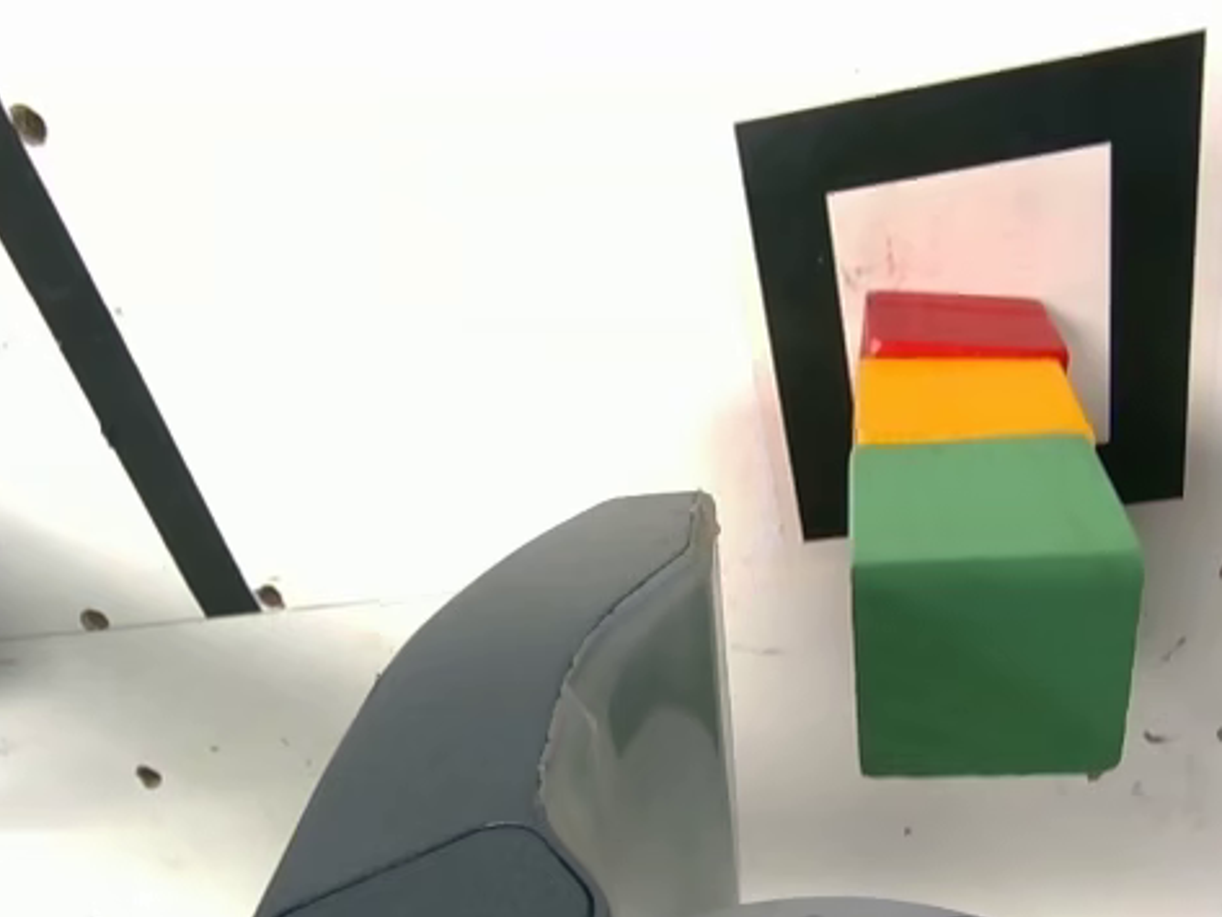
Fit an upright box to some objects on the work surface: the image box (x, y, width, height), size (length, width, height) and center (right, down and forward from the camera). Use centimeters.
1. red block: [860, 292, 210, 77]; [4.1, 0.5, 3.8]; [7.5, -3.0, 22.1] cm

